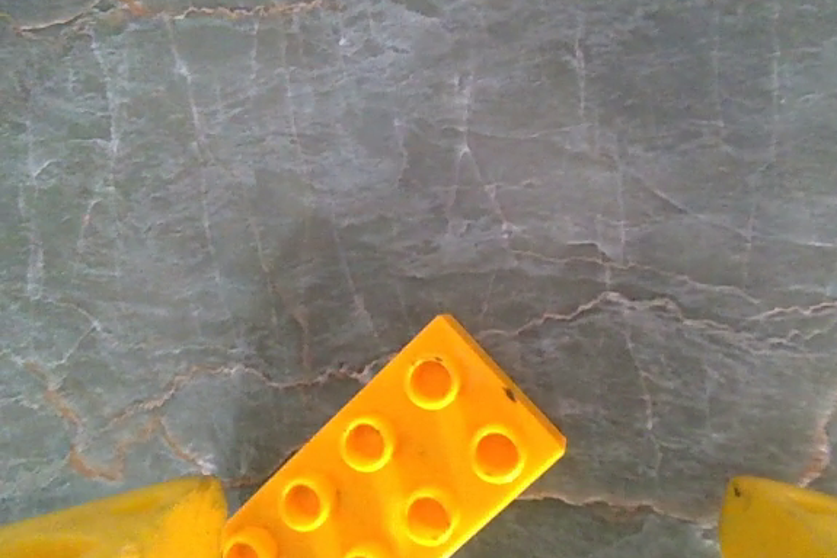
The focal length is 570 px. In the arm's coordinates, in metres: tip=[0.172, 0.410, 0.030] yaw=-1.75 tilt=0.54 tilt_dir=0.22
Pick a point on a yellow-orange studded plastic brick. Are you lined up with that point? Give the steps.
Yellow-orange studded plastic brick: pixel (441, 440)
Spot straight below the gripper: (474, 505)
Error right in the image ≈ -0.006 m
Error up in the image ≈ 0.010 m
Image right, in the arm's axes = (cos(yaw), sin(yaw)) = (cos(-1.75), sin(-1.75)) = (-0.178, -0.984)
Image up, in the arm's axes = (-sin(yaw), cos(yaw)) = (0.984, -0.178)
Move = error right × image right + error up × image up = -0.006 × (-0.178, -0.984) + 0.010 × (0.984, -0.178) = (0.011, 0.004) m
New position = tip + move = (0.172, 0.410) + (0.011, 0.004) = (0.183, 0.414) m
Distance to move = √(0.011² + 0.004²) = 0.012 m
Lined up (within 0.02 m)? 0.012 < 0.02, so yes
